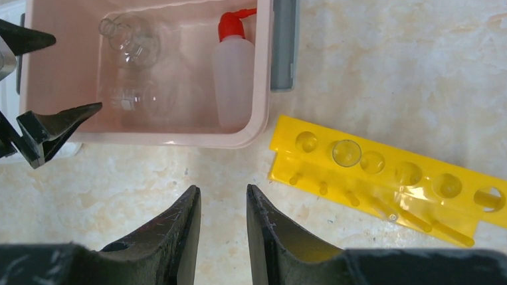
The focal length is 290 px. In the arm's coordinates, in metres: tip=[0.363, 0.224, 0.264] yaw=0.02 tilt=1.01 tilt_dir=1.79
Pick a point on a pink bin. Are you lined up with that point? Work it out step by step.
Pink bin: at (68, 73)
Where the gripper would land, going straight down: (283, 185)
Error right in the image ≈ -0.271 m
Error up in the image ≈ 0.149 m
Image right, in the arm's axes = (cos(yaw), sin(yaw)) = (cos(0.02), sin(0.02)) = (1.000, 0.020)
Image up, in the arm's axes = (-sin(yaw), cos(yaw)) = (-0.020, 1.000)
Move = error right × image right + error up × image up = -0.271 × (1.000, 0.020) + 0.149 × (-0.020, 1.000) = (-0.274, 0.144) m
New position = tip + move = (0.363, 0.224) + (-0.274, 0.144) = (0.089, 0.368) m
Length of the move = √((-0.274)² + 0.144²) = 0.310 m
Lined up (within 0.02 m)? 0.310 ≥ 0.02, so no
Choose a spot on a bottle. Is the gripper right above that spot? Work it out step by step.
Bottle: at (234, 51)
Where the gripper would land, going straight down: (283, 185)
Error right in the image ≈ -0.052 m
Error up in the image ≈ 0.168 m
Image right, in the arm's axes = (cos(yaw), sin(yaw)) = (cos(0.02), sin(0.02)) = (1.000, 0.020)
Image up, in the arm's axes = (-sin(yaw), cos(yaw)) = (-0.020, 1.000)
Move = error right × image right + error up × image up = -0.052 × (1.000, 0.020) + 0.168 × (-0.020, 1.000) = (-0.055, 0.167) m
New position = tip + move = (0.363, 0.224) + (-0.055, 0.167) = (0.308, 0.391) m
Length of the move = √((-0.055)² + 0.167²) = 0.176 m
Lined up (within 0.02 m)? 0.176 ≥ 0.02, so no
